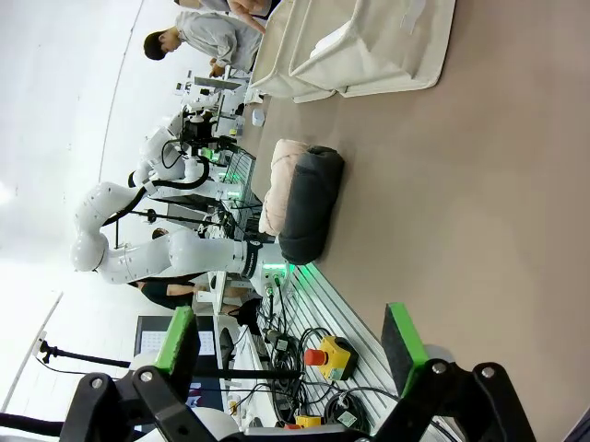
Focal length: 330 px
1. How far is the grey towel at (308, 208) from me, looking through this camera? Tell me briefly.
That's 553 millimetres.
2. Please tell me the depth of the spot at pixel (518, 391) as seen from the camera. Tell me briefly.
Estimated at 209 millimetres.
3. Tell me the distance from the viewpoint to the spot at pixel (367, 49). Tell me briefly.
331 millimetres, roughly.
